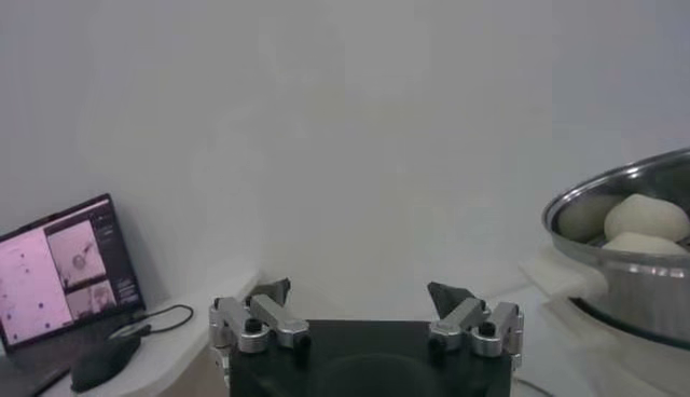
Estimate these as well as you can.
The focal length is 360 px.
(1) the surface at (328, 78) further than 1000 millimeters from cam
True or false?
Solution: False.
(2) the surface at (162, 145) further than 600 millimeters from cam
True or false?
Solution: True.
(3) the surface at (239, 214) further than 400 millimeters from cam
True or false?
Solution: True.
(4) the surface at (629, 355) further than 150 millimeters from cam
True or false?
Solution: True.
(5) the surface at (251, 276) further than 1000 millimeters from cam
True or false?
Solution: False.
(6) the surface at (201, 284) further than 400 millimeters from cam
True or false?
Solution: True.
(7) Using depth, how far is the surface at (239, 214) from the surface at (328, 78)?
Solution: 317 millimeters.
